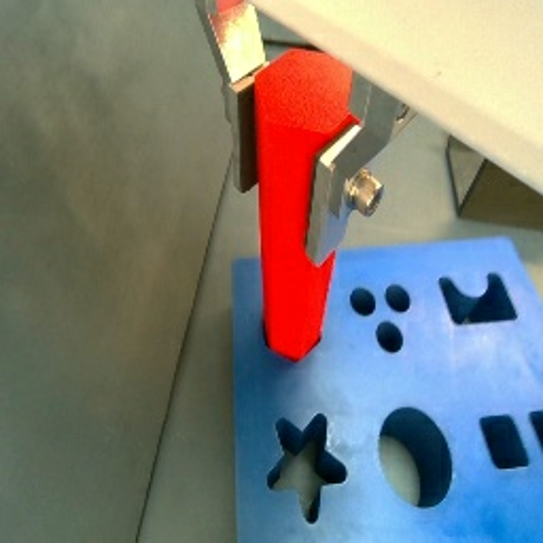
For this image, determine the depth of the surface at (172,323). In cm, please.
27.0

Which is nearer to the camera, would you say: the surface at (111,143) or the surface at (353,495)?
surface at (353,495)

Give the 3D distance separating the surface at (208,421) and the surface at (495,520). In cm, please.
18.6

